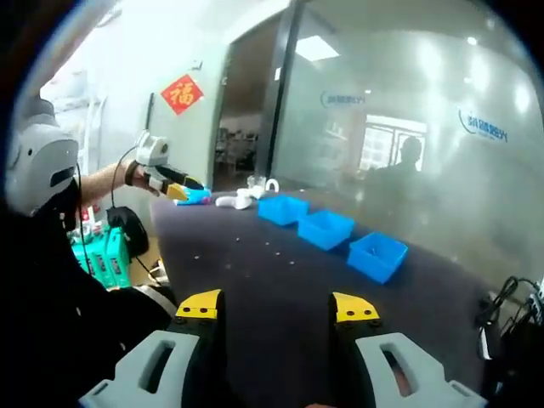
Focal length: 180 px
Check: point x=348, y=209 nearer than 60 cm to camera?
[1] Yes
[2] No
2
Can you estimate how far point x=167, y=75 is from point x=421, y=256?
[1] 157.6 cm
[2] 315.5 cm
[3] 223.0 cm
3
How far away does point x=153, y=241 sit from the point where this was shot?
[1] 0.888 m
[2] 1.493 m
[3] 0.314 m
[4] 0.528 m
2
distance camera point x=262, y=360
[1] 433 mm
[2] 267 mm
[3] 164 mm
3
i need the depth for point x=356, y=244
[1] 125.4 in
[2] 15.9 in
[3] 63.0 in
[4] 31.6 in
2
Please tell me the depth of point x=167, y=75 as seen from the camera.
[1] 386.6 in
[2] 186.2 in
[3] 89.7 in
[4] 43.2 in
4
